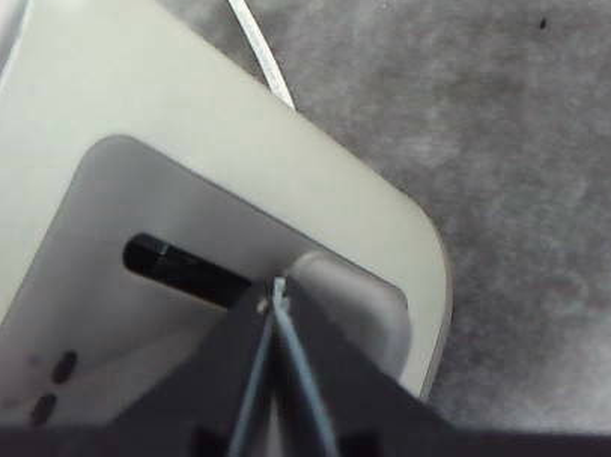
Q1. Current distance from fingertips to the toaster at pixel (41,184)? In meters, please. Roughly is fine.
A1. ~0.05 meters

